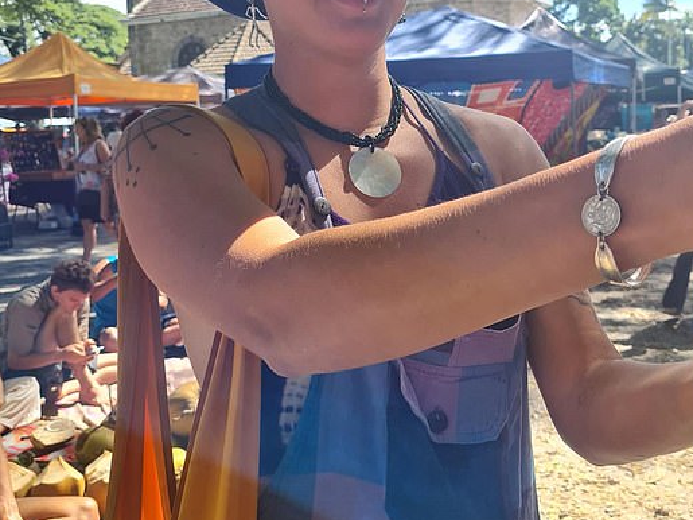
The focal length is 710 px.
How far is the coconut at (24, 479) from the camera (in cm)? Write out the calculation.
Opposite edges: (18, 464), (18, 497)
Physical size ≈ 15.8 cm
Size in the image = 497 - 464 = 33 px
Distance from the camera = focal length * physical size / size in the image = 710 * 15.8 / 33 = 339.9 cm
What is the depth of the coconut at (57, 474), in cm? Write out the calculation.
Opposite edges: (31, 488), (85, 488)
Physical size ≈ 25.8 cm
Size in the image = 85 - 31 = 54 px
Distance from the camera = focal length * physical size / size in the image = 710 * 25.8 / 54 = 339.2 cm
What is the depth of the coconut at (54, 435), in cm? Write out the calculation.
Opposite edges: (30, 435), (76, 435)
Physical size ≈ 25.5 cm
Size in the image = 76 - 30 = 46 px
Distance from the camera = focal length * physical size / size in the image = 710 * 25.5 / 46 = 393.6 cm
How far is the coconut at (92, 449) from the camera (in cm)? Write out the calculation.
Opposite edges: (75, 456), (114, 432)
Physical size ≈ 24.1 cm
Size in the image = sqrt((114 - 75)^2 + (456 - 432)^2) = 46 px
Distance from the camera = focal length * physical size / size in the image = 710 * 24.1 / 46 = 372.0 cm
